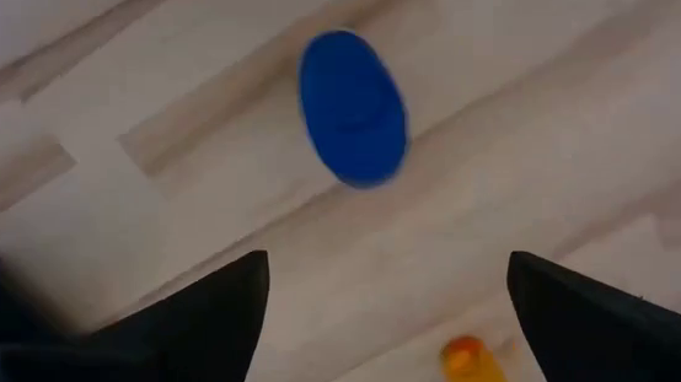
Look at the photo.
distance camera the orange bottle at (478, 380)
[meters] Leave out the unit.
0.266
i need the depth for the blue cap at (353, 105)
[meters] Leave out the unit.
0.152
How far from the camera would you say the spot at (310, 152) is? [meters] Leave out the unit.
0.250
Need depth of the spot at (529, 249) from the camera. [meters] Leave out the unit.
0.283
